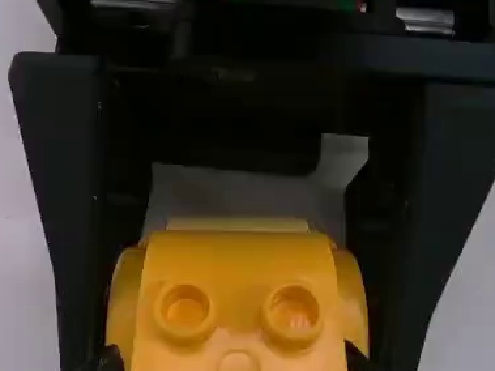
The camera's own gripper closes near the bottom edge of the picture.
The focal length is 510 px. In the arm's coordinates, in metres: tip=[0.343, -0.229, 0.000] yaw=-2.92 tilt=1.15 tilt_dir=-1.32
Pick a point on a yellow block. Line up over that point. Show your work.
Yellow block: at (230, 320)
Spot straight below the gripper: (225, 370)
Error right in the picture: about 0.002 m
Error up in the picture: about 0.002 m
Picture right, in the arm's axes = (cos(yaw), sin(yaw)) = (cos(-2.92), sin(-2.92)) = (-0.976, -0.220)
Picture up, in the arm's axes = (-sin(yaw), cos(yaw)) = (0.220, -0.976)
Move = error right * picture right + error up * picture up = 0.002 * (-0.976, -0.220) + 0.002 * (0.220, -0.976) = (-0.002, -0.002) m
Target = tip + move = (0.343, -0.229) + (-0.002, -0.002) = (0.341, -0.231) m
Distance to move = sqrt((-0.002)^2 + (-0.002)^2) = 0.003 m
Lined up to begin with (within 0.02 m)? 0.003 < 0.02, so yes
